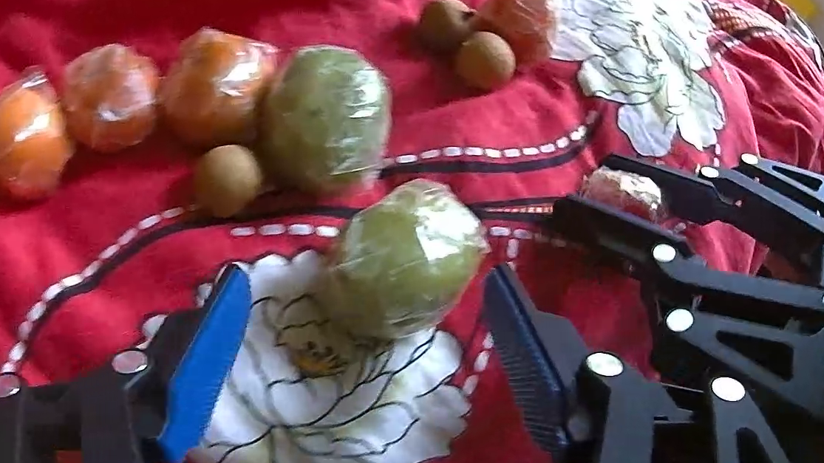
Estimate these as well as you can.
Checking: how far is the wrapped green fruit from my camera right now? -> About 0.120 m from the camera.
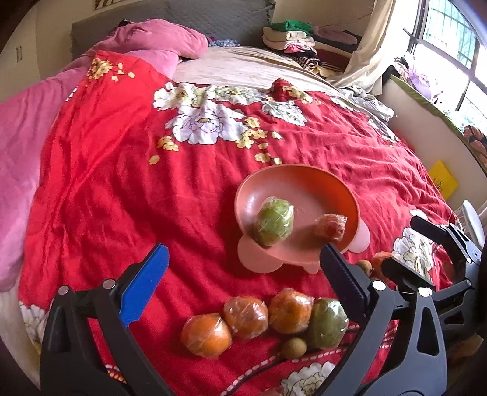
Checking: how far is the green fruit at (273, 221) from my camera right now? -> About 0.182 m from the camera.
